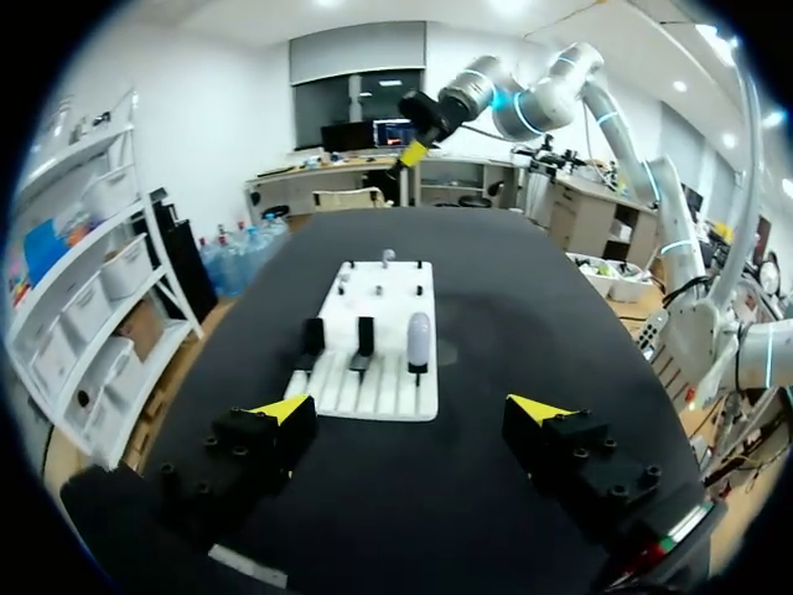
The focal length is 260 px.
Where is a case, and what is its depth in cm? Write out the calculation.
Location: (420, 339)
Endpoints: (417, 373), (420, 311)
Span in the image = sqrt((420 - 417)**2 + (373 - 311)**2) = 62 px
True span ~ 6.0 cm
Distance from the camera = focal length * true span / span in the image = 260 * 6.0 / 62 = 25.2 cm
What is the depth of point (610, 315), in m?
0.348
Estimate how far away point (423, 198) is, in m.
2.638
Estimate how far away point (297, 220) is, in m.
2.711
